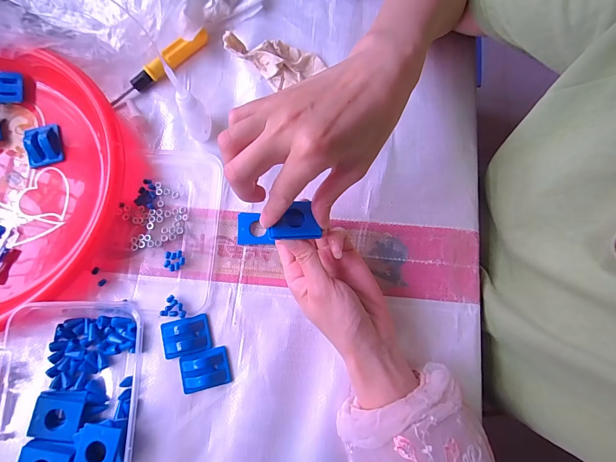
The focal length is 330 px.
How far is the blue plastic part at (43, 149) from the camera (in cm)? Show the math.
Edge pixels: (39, 126), (48, 166)
Real size ≈ 4.2 cm
Size in pixels = √((48 − 39)² + (166 − 126)²) = 41 px
Depth = focal length × real size ÷ size in pixels = 330 × 4.2 ÷ 41 = 33.8 cm
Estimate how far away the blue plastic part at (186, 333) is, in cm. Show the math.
Edge pixels: (162, 342), (210, 330)
Real size ≈ 4.7 cm
Size in pixels = √((210 − 162)² + (342 − 330)²) = 49 px
Depth = focal length × real size ÷ size in pixels = 330 × 4.7 ÷ 49 = 31.7 cm
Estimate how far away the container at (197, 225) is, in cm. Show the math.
Edge pixels: (178, 151), (155, 316)
Real size ≈ 16.9 cm
Size in pixels = √((178 − 155)² + (316 − 151)²) = 167 px
Depth = focal length × real size ÷ size in pixels = 330 × 16.9 ÷ 167 = 33.4 cm
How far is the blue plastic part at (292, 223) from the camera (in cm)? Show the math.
Edge pixels: (267, 230), (322, 230)
Real size ≈ 4.5 cm
Size in pixels = 322 − 267 = 55 px
Depth = focal length × real size ÷ size in pixels = 330 × 4.5 ÷ 55 = 27.0 cm
